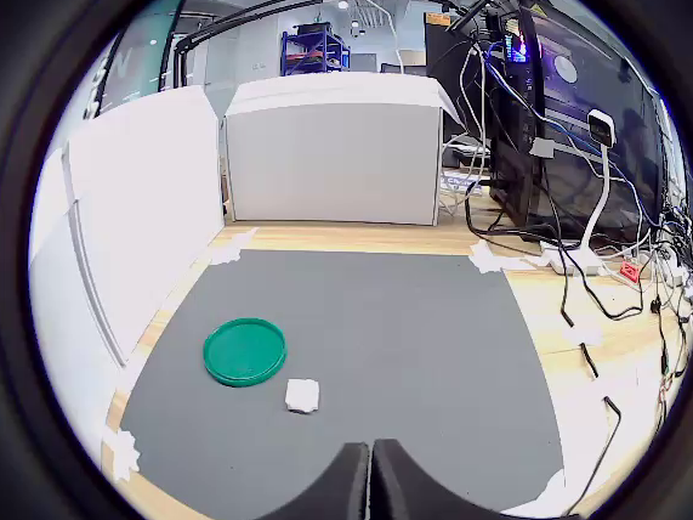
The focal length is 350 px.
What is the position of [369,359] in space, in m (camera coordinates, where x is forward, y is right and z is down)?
(0.291, 0.019, 0.086)

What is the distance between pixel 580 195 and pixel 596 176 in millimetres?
54

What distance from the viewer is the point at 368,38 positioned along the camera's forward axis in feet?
13.83

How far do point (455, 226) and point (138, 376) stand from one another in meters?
0.50

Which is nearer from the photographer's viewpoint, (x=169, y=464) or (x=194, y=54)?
(x=169, y=464)

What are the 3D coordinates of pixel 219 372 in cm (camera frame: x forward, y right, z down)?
(26.8, -11.5, 9.9)

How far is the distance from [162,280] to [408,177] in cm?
37.5

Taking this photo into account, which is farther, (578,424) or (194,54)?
(194,54)

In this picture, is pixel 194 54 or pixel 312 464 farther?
pixel 194 54

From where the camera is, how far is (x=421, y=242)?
473 millimetres

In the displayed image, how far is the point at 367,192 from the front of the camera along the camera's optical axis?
1.672 feet

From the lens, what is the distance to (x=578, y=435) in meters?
0.17

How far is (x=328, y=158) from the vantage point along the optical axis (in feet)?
1.60

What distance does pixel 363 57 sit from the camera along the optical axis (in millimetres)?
4324

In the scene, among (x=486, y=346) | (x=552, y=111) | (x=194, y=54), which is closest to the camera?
(x=486, y=346)

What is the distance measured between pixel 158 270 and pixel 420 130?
398 millimetres

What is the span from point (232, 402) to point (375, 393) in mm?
120

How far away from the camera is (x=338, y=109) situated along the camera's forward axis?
17.58 inches

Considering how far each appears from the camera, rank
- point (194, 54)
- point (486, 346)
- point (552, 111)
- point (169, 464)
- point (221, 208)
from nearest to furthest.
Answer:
point (169, 464), point (486, 346), point (552, 111), point (221, 208), point (194, 54)

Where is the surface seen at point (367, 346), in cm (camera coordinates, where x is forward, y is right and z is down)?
(30.4, 1.8, 7.8)

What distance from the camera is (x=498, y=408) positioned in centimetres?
22.4

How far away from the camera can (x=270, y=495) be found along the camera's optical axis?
0.17 meters

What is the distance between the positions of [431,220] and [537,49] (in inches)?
14.35
